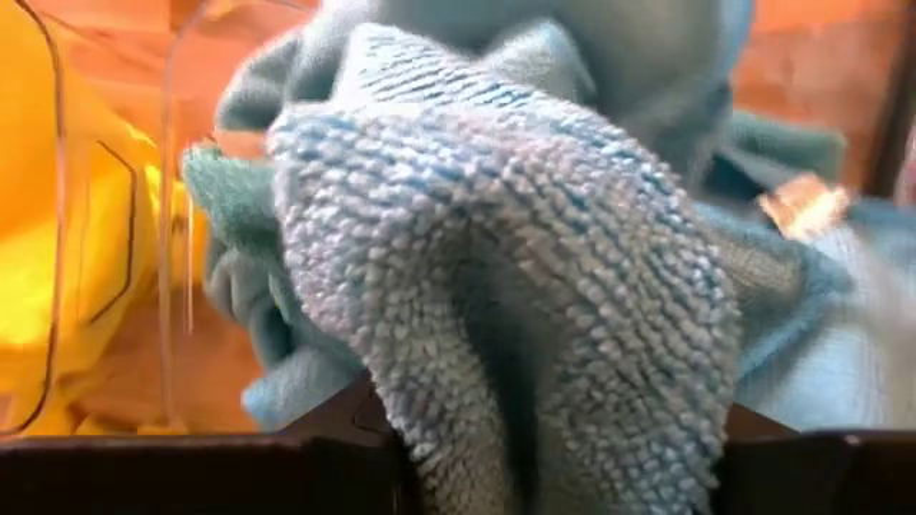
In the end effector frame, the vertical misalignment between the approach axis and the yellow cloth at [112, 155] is 29 millimeters up.
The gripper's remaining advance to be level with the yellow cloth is 96 millimeters.
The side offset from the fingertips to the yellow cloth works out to 157 millimeters left.
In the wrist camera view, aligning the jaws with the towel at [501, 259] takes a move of 6 millimeters left and 35 millimeters up.
